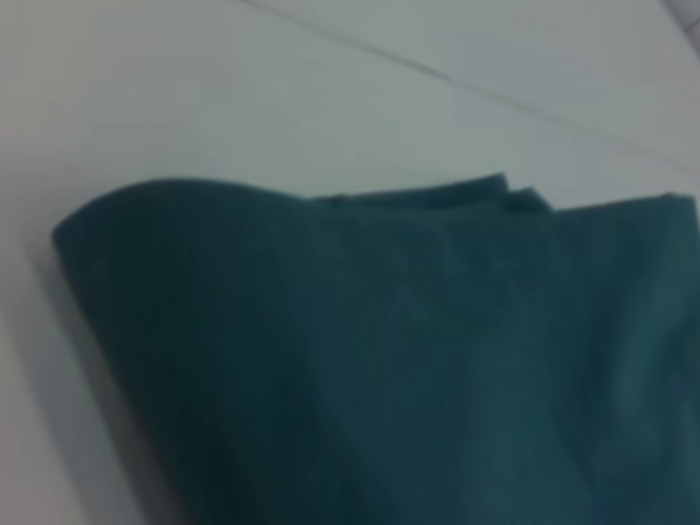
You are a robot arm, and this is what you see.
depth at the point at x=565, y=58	61.5 cm
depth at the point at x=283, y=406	19.9 cm
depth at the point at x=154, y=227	21.1 cm
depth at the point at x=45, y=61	27.0 cm
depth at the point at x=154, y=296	20.7 cm
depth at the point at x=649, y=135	63.8 cm
